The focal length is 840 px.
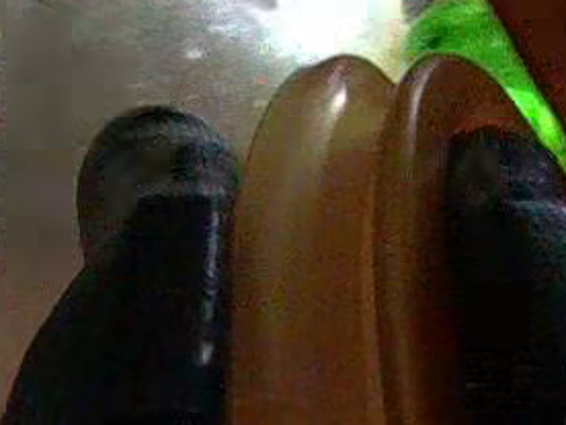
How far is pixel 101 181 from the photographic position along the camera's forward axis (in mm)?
94

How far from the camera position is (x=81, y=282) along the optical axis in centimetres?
7.3

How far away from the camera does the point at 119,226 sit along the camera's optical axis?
0.253 ft

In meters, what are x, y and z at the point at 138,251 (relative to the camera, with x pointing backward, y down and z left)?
(-0.071, 0.003, 0.012)

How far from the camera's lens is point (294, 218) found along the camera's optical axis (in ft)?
0.27

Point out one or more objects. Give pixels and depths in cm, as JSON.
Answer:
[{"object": "tan container", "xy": [339, 323], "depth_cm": 7.4}]

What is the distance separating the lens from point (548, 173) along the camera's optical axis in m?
0.09

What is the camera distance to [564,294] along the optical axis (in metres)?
0.07

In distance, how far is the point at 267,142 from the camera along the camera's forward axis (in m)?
0.09

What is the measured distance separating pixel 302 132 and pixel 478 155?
0.76 inches

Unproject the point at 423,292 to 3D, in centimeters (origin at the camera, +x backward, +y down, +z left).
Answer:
(-7.5, 0.7, -1.2)

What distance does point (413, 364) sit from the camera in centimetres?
7.1
